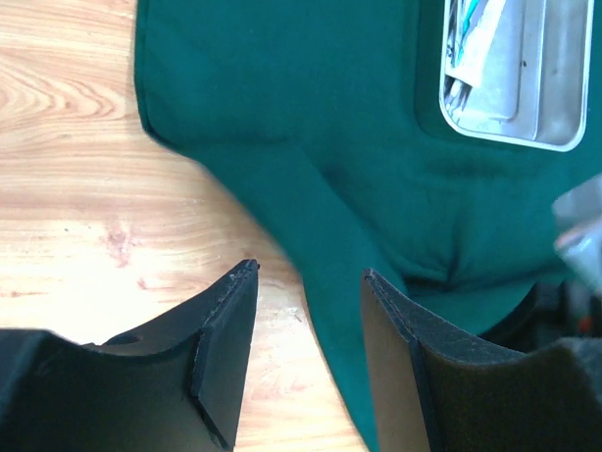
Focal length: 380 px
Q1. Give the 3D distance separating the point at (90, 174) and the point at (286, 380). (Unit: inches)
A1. 8.3 inches.

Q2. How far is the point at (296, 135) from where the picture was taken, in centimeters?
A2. 30.2 centimeters.

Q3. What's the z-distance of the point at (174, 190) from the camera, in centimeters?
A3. 27.7 centimeters.

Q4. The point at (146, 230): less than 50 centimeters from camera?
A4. Yes.

